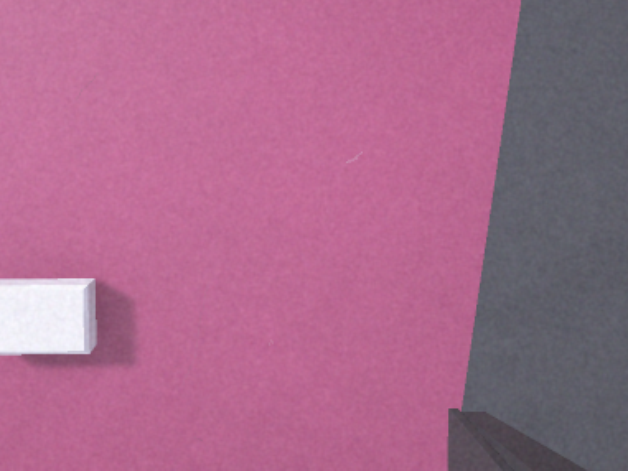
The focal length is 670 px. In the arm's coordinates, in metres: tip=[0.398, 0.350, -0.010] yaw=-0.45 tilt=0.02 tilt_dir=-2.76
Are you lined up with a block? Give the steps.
Block: at (40, 317)
Spot straight below the gripper: (198, 335)
Error right in the image ≈ -0.038 m
Error up in the image ≈ 0.008 m
Image right, in the arm's axes = (cos(yaw), sin(yaw)) = (cos(-0.45), sin(-0.45)) = (0.900, -0.435)
Image up, in the arm's axes = (-sin(yaw), cos(yaw)) = (0.435, 0.900)
Move = error right × image right + error up × image up = -0.038 × (0.900, -0.435) + 0.008 × (0.435, 0.900) = (-0.031, 0.024) m
Target = tip + move = (0.398, 0.350) + (-0.031, 0.024) = (0.367, 0.374) m
Length of the move = √((-0.031)² + 0.024²) = 0.039 m
Lined up (within 0.02 m)? 0.039 ≥ 0.02, so no
